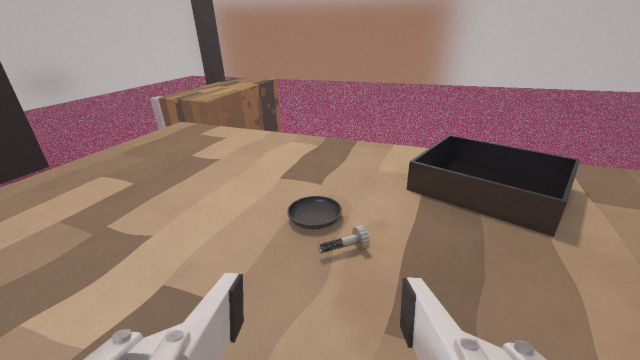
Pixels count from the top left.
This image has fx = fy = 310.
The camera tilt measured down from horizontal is 27°.
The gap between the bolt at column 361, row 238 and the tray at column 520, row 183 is 10.5 centimeters.
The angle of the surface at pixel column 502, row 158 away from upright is 0°.
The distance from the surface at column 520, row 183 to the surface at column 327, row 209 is 21.5 centimeters.
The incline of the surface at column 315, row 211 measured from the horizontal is 0°.
